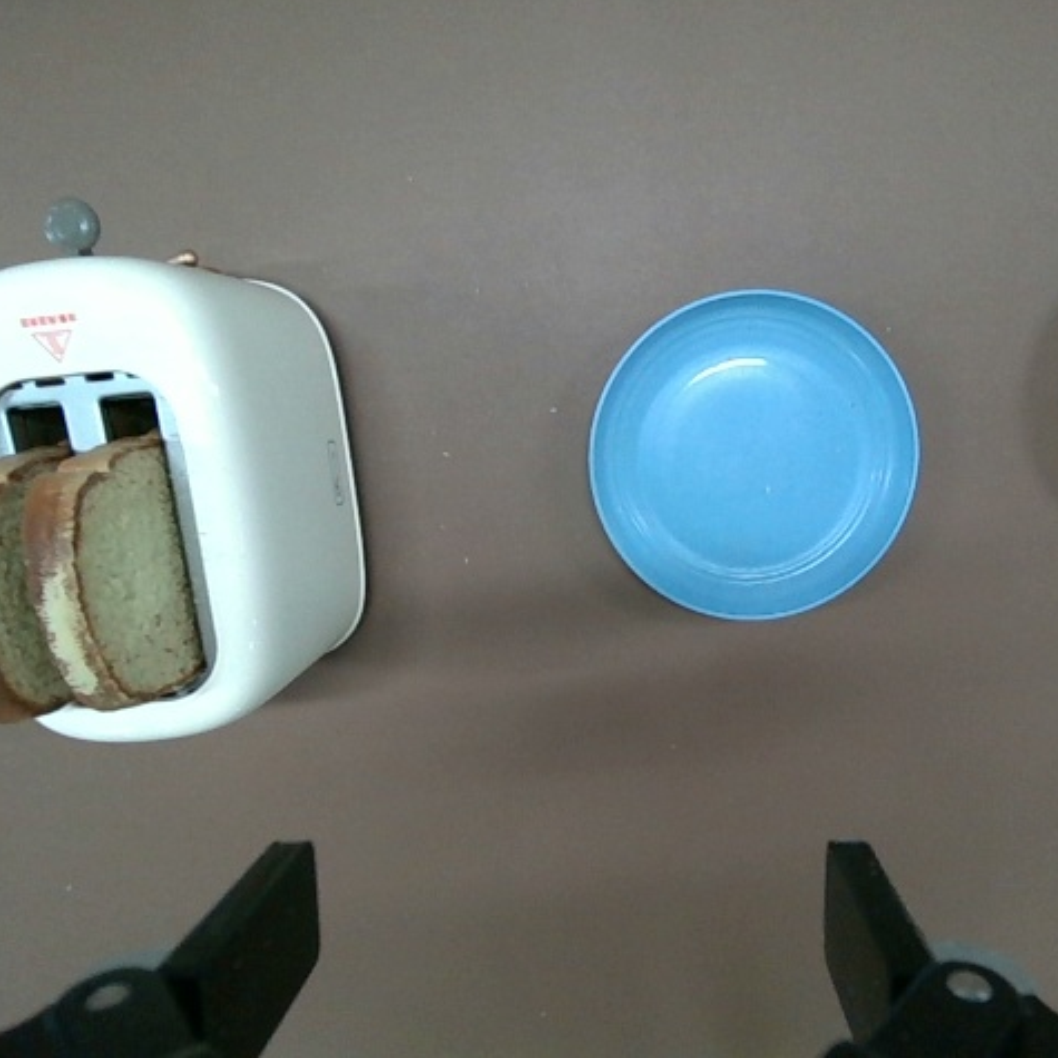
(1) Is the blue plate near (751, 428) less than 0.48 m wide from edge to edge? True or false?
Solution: True.
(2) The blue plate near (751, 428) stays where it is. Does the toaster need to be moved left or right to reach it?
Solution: Right.
